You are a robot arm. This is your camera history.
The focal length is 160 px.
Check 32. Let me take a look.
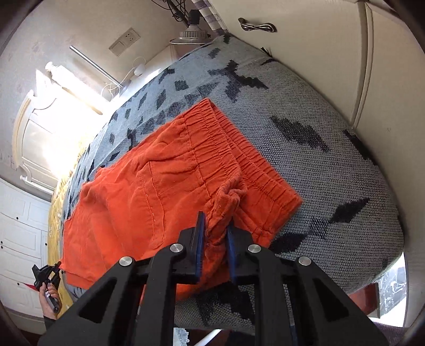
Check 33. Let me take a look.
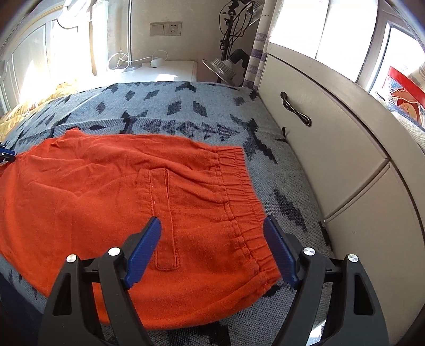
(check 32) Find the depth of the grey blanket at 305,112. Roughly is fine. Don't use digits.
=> Sixteen centimetres
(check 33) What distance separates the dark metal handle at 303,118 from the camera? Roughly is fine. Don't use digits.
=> Twenty-five centimetres
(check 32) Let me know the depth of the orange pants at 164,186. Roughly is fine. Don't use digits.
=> Seventeen centimetres
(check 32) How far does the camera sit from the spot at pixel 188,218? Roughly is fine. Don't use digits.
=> Fourteen centimetres
